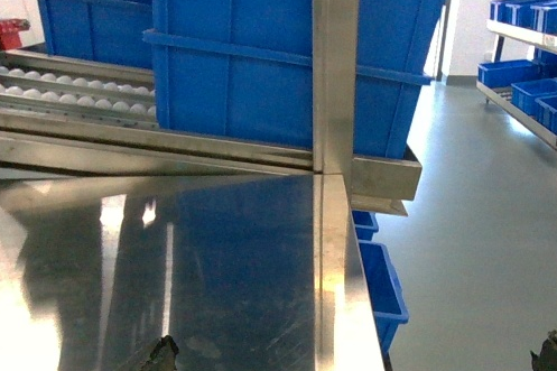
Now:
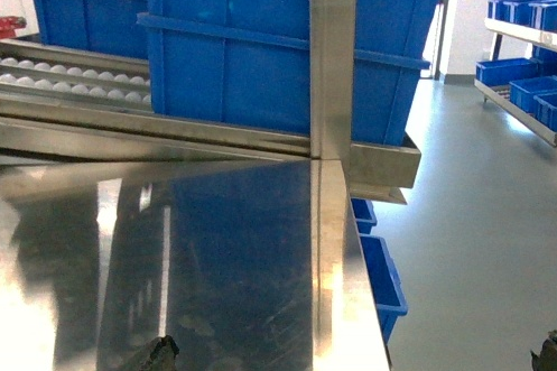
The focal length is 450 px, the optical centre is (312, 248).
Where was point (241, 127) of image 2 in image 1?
[245, 141]
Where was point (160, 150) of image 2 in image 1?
[165, 165]
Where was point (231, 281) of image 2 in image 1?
[236, 302]
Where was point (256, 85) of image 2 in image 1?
[259, 100]
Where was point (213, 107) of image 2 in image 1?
[217, 121]
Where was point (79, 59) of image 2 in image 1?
[84, 70]
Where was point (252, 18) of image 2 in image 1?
[256, 35]
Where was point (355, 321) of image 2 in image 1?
[357, 343]
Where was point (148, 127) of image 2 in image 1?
[153, 141]
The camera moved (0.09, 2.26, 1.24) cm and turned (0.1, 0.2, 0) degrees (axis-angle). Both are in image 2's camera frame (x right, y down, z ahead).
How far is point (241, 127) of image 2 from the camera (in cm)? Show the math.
In image 1: (245, 141)
Lens distortion: small
Without the rotation = (245, 141) rotated by (-0.1, -0.2, 0) degrees = (243, 142)
Disparity in y = 142 − 127 = 15 px
Pixels from centre = 142 − 248 = -106 px
Depth = (focal length × move down − pixels from centre × move ahead) ÷ disparity = (450 × 2.26 − (-106) × 1.24) ÷ 15 = (1017 − (-131.44)) ÷ 15 = 1148.44 ÷ 15 = 76.6 cm
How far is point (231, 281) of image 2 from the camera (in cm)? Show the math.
In image 1: (236, 302)
Lens distortion: small
Without the rotation = (236, 302) rotated by (-0.1, -0.2, 0) degrees = (234, 303)
Disparity in y = 303 − 281 = 22 px
Pixels from centre = 303 − 248 = 55 px
Depth = (focal length × move down − pixels from centre × move ahead) ÷ disparity = (450 × 2.26 − 55 × 1.24) ÷ 22 = (1017 − 68.2) ÷ 22 = 948.8 ÷ 22 = 43.1 cm
